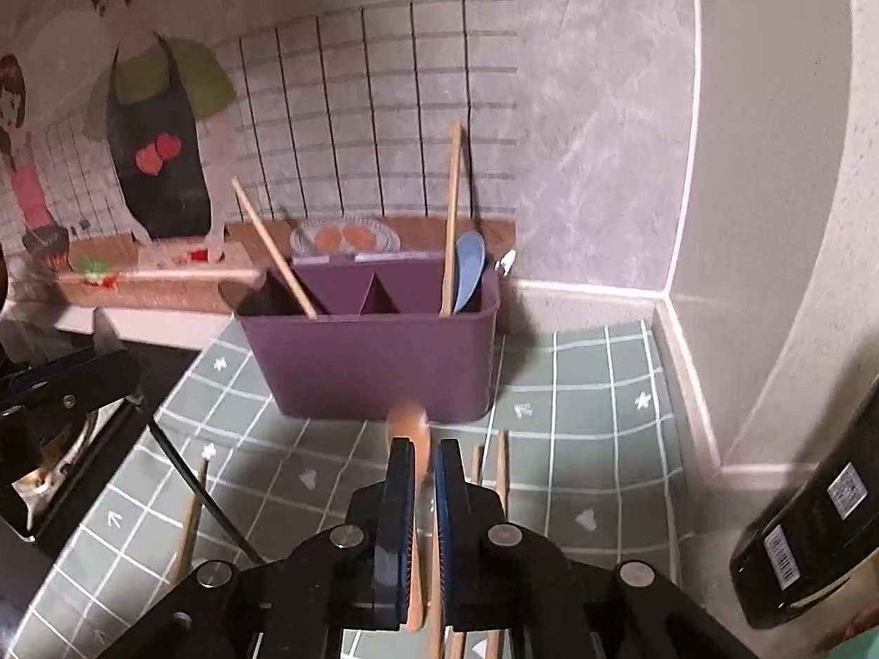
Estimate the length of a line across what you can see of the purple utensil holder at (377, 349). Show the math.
True span ≈ 17.7 cm
Edge pixels: (246, 335), (493, 341)
Span in the image = √((493 - 246)² + (341 - 335)²) = 247 px
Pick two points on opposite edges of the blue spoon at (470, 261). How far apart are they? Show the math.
True span ≈ 5.2 cm
Edge pixels: (469, 300), (471, 231)
Span in the image = √((471 - 469)² + (300 - 231)²) = 69 px
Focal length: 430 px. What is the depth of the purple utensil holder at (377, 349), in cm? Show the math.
Distance from the camera = focal length × true span / span in the image = 430 × 17.7 / 247 = 30.8 cm
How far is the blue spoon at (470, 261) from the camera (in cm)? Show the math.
Distance from the camera = focal length × true span / span in the image = 430 × 5.2 / 69 = 32.4 cm
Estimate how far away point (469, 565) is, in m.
0.07
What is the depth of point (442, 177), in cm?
34.9
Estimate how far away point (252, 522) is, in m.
0.27
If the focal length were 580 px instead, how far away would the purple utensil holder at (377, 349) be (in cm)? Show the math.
Distance from the camera = focal length × true span / span in the image = 580 × 17.7 / 247 = 41.6 cm
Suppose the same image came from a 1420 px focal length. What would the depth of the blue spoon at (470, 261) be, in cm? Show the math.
Distance from the camera = focal length × true span / span in the image = 1420 × 5.2 / 69 = 107.0 cm
